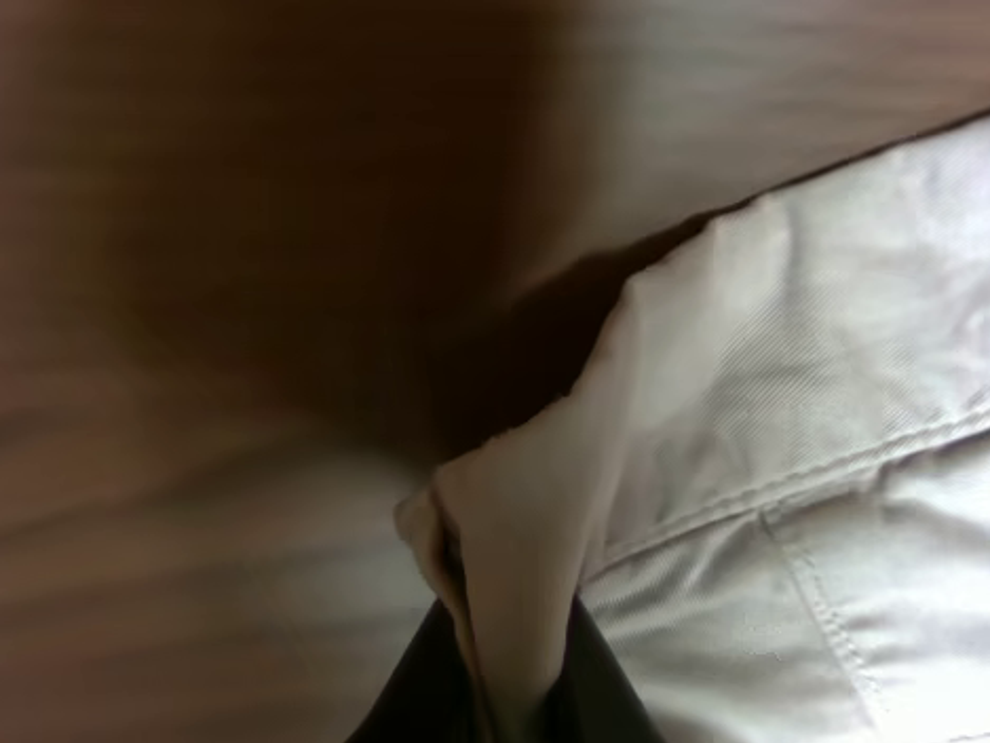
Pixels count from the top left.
My camera shows the grey garment at column 845, row 482; should I move up or down in this frame to point straight at it?
Options: down | up
up
What left-right shift would put the TCP in line with the grey garment at column 845, row 482?
Options: right by 5.1 centimetres | left by 5.1 centimetres
right by 5.1 centimetres
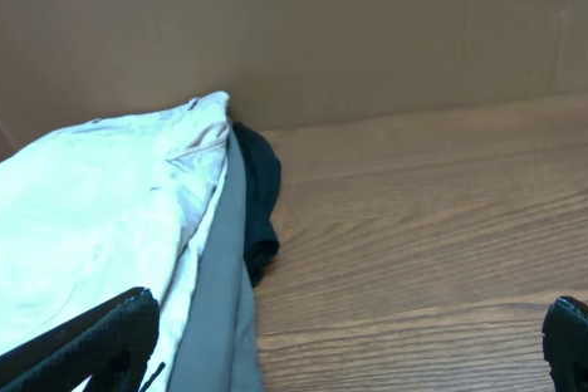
My camera shows the grey garment at column 215, row 366; should I move up or down in this frame to point straight at it?
Options: down | up
down
What left-right shift would put the TCP in line with the grey garment at column 215, row 366?
Options: left by 8.3 centimetres | right by 8.3 centimetres
left by 8.3 centimetres
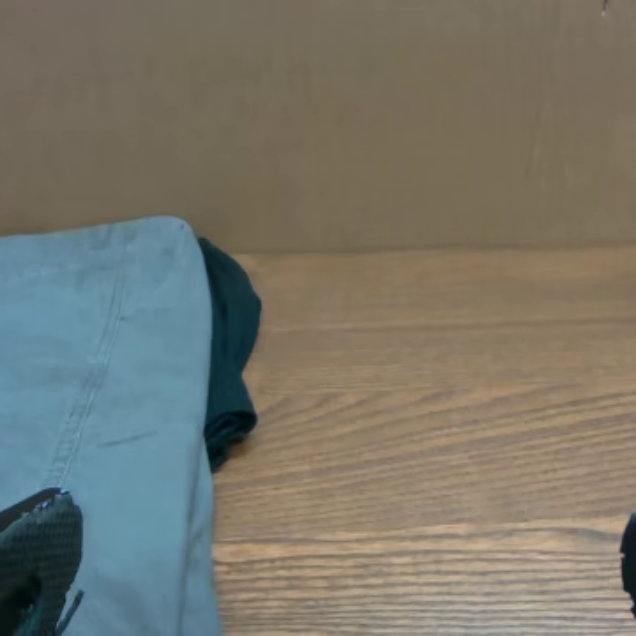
What left-right shift would put the TCP in line with the black garment at column 235, row 302?
Options: left by 9.9 centimetres | right by 9.9 centimetres
left by 9.9 centimetres
